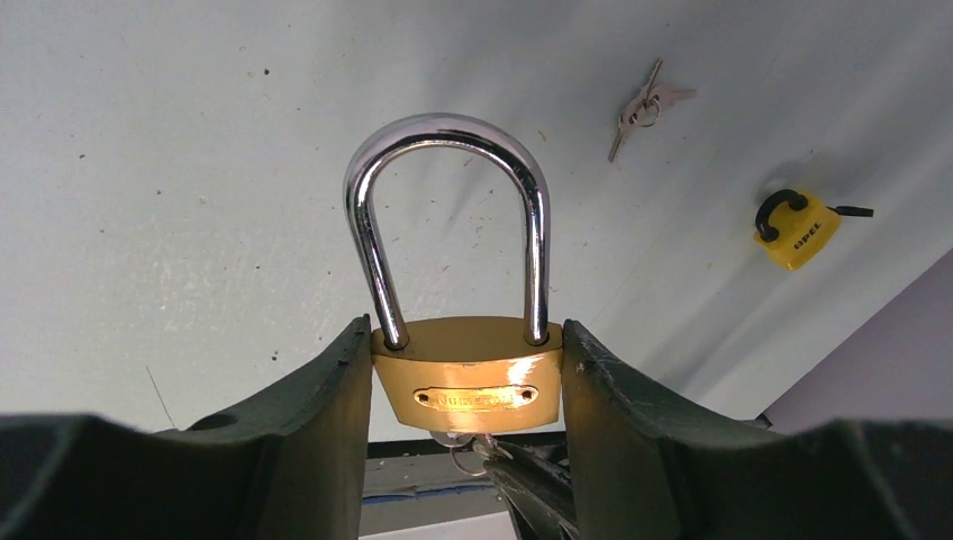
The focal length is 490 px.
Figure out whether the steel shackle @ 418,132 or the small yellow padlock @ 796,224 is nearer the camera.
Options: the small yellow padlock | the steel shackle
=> the steel shackle
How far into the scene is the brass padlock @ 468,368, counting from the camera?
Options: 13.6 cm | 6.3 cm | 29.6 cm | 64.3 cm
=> 13.6 cm
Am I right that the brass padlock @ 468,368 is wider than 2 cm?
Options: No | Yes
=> Yes
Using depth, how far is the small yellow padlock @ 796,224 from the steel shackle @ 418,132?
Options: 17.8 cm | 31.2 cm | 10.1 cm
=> 31.2 cm
